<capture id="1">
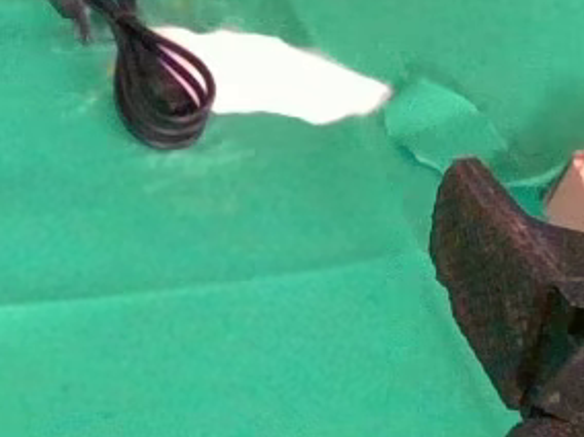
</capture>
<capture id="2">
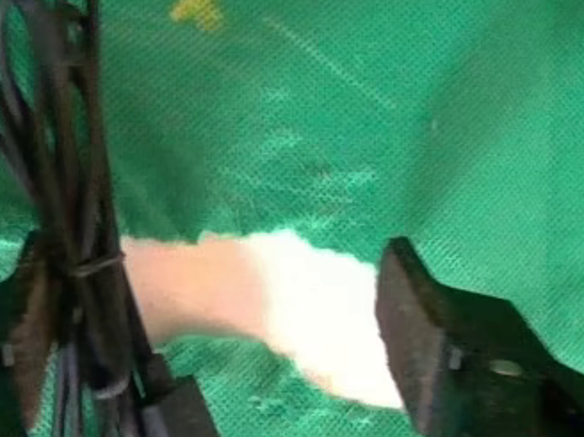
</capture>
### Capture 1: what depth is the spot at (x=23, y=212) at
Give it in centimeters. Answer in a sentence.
It's 48.6 centimetres away.

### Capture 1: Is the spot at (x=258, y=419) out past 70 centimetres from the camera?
No

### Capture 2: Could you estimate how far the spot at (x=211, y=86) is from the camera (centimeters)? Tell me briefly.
17.5 centimetres.

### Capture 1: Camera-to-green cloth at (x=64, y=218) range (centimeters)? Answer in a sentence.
I'd say 48.9 centimetres.

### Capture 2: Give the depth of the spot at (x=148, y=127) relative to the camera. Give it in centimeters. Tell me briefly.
Depth: 17.1 centimetres.

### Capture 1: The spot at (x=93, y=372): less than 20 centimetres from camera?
No

